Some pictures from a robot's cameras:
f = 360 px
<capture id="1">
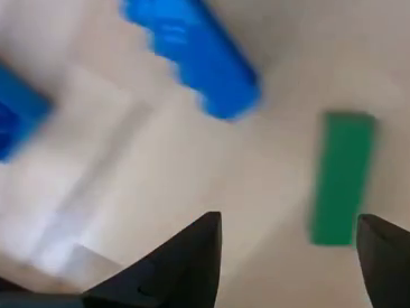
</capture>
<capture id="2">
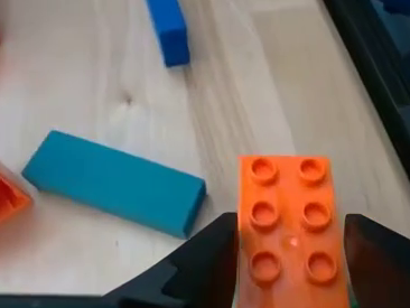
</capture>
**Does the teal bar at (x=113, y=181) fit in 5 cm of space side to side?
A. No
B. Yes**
B. Yes

